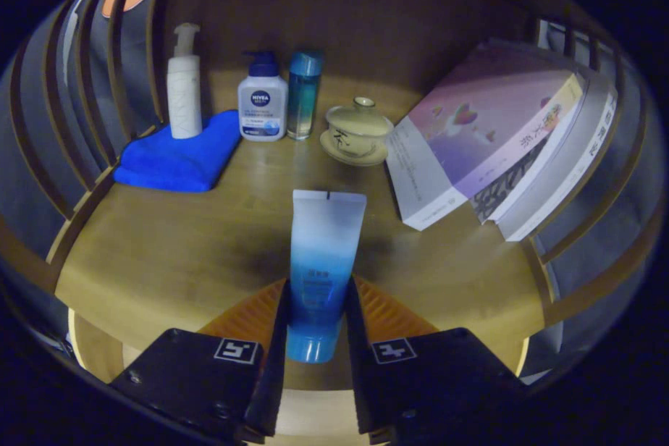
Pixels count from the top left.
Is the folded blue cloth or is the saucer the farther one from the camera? the saucer
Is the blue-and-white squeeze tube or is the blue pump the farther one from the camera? the blue pump
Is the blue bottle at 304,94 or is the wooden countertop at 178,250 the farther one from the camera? the blue bottle
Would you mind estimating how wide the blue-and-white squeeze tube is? approximately 3.1 centimeters
